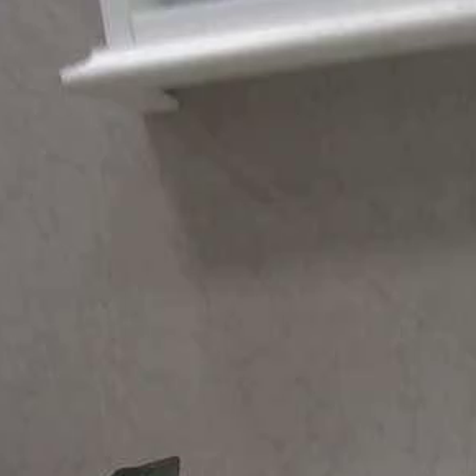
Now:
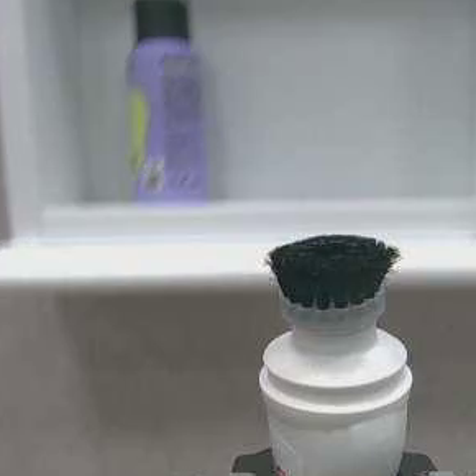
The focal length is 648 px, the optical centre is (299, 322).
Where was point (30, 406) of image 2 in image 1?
[135, 255]
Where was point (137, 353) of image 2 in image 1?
[230, 192]
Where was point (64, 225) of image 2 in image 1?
[154, 26]
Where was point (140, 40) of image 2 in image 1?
out of view
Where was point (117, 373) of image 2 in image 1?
[213, 214]
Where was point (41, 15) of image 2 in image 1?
out of view
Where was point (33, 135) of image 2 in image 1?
out of view
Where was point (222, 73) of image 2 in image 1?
out of view
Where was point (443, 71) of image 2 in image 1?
out of view
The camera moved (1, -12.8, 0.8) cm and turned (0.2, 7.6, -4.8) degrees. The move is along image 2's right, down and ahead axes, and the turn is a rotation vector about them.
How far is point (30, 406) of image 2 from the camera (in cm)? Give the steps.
Same point in image 1: (135, 255)
Lens distortion: small
Corrected for the turn = (135, 255) rotated by (-0.2, -7.6, 4.8) degrees = (46, 237)
Parallax in y = 237 − 406 = -169 px
Pixels from centre = 237 − 322 = -85 px
Depth = (focal length × move down − pixels from centre × move ahead) / parallax = (648 × (-12.8) − (-85) × 0.8) / (-169) = (-8294.4 − (-68)) / (-169) = -8226.4 / (-169) = 48.7 cm
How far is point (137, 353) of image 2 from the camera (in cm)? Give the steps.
Same point in image 1: (230, 192)
Lens distortion: small
Corrected for the turn = (230, 192) rotated by (-0.2, -7.6, 4.8) degrees = (153, 182)
Parallax in y = 182 − 353 = -171 px
Pixels from centre = 182 − 322 = -140 px
Depth = (focal length × move down − pixels from centre × move ahead) / parallax = (648 × (-12.8) − (-140) × 0.8) / (-171) = (-8294.4 − (-112)) / (-171) = -8182.4 / (-171) = 47.9 cm
